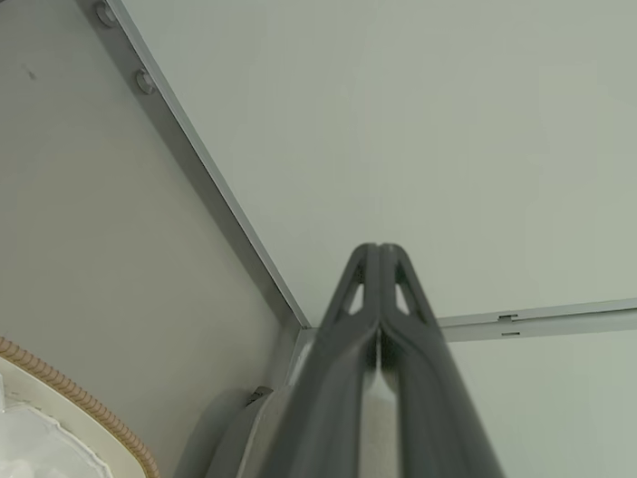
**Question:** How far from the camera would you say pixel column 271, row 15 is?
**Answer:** 61.8 centimeters

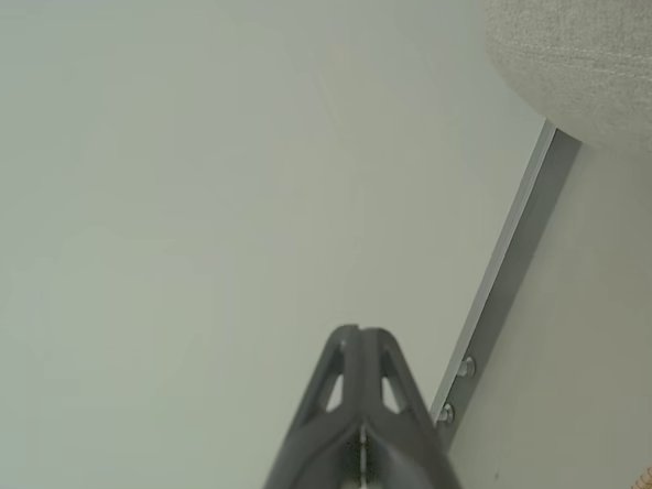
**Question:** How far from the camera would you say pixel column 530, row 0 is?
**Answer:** 30.7 centimeters

